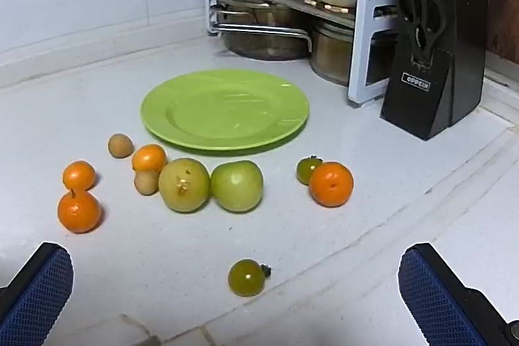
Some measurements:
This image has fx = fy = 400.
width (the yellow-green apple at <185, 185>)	47 mm
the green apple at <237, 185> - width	48 mm
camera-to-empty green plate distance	537 mm
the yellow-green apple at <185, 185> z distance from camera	349 mm
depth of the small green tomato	281 mm
